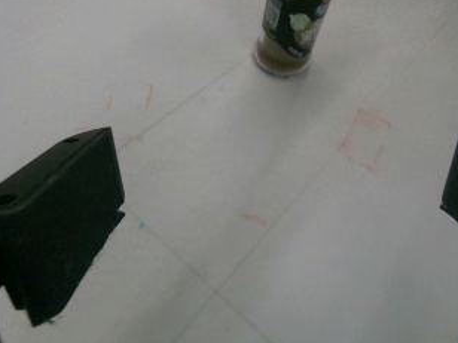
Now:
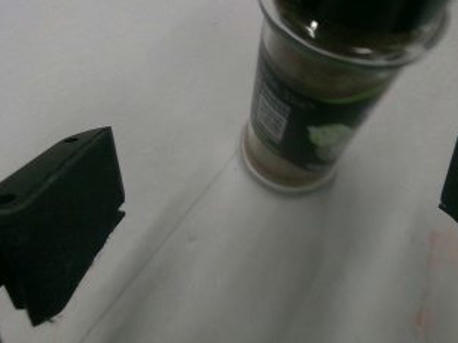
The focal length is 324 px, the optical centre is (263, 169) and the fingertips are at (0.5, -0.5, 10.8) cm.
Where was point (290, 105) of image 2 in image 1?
[281, 0]
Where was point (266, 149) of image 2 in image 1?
[269, 38]
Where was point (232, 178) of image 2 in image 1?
[245, 67]
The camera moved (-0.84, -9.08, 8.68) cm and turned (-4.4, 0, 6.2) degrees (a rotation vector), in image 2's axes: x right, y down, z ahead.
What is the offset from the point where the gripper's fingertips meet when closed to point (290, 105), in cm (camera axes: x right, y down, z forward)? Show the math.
In image 1: (281, 0)
Lens distortion: small
With the camera's turn undone = (281, 0) rotated by (4.4, 0, -6.2) degrees = (261, -34)
Shift in y = -34 - 105 = -139 px
Pixels from centre = -34 - 169 = -203 px
Depth = (focal length * move down - pixels from centre * move ahead) / shift = (324 * (-9.08) - (-203) * 8.68) / (-139) = (-2941.92 - (-1762.04)) / (-139) = -1179.88 / (-139) = 8.5 cm
Right of the camera = (x - centre x) * depth / focal length = (290 - 263) * 8.5 / 324 = 0.7 cm
Down from the camera = (y - centre y) * depth / focal length = (105 - 169) * 8.5 / 324 = -1.7 cm
Offset = (right, down, depth) - fingertips = (0.7, -1.7, 8.5) - (0.5, -0.5, 10.8) = (0.2, -1.2, -2.3) cm
Would the fingertips close on that exact spot? no
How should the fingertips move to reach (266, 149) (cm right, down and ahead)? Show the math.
In image 1: (269, 38)
Lens distortion: small
With the camera's turn undone = (269, 38) rotated by (4.4, 0, -6.2) degrees = (253, 8)
Shift in y = 8 - 149 = -141 px
Pixels from centre = 8 - 169 = -161 px
Depth = (focal length * move down - pixels from centre * move ahead) / shift = (324 * (-9.08) - (-161) * 8.68) / (-141) = (-2941.92 - (-1397.48)) / (-141) = -1544.44 / (-141) = 11.0 cm
Right of the camera = (x - centre x) * depth / focal length = (266 - 263) * 11.0 / 324 = 0.1 cm
Down from the camera = (y - centre y) * depth / focal length = (149 - 169) * 11.0 / 324 = -0.7 cm
Offset = (right, down, depth) - fingertips = (0.1, -0.7, 11.0) - (0.5, -0.5, 10.8) = (-0.4, -0.2, 0.2) cm
Would the fingertips close on that exact spot? yes
